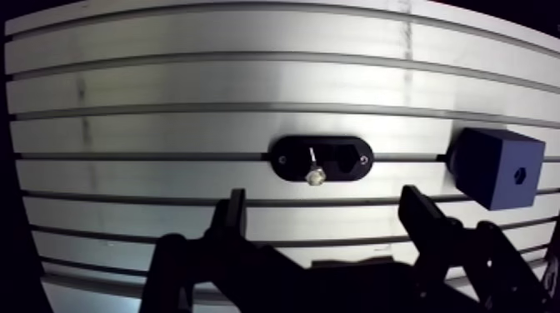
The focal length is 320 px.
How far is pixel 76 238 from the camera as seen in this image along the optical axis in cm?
34.4

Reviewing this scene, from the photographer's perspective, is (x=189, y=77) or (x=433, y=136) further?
(x=433, y=136)

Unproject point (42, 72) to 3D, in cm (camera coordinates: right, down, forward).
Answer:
(-26.2, -10.2, 29.4)

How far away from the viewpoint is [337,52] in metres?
0.293

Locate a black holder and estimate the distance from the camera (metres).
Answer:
(346, 158), 0.306 metres

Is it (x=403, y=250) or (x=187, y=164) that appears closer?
(x=187, y=164)

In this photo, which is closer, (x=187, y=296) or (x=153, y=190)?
(x=187, y=296)

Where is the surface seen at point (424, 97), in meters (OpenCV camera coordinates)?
(0.166, -0.066, 0.306)

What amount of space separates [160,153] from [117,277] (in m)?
0.182

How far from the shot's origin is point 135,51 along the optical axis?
0.289m

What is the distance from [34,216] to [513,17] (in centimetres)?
66.8

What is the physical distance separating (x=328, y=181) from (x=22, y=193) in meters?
0.387

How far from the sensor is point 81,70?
294 mm

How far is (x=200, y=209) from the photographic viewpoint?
33.4cm

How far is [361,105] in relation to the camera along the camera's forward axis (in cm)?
31.4

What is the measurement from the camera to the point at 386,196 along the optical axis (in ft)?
1.098

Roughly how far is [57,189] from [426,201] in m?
0.379

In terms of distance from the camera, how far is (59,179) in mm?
323
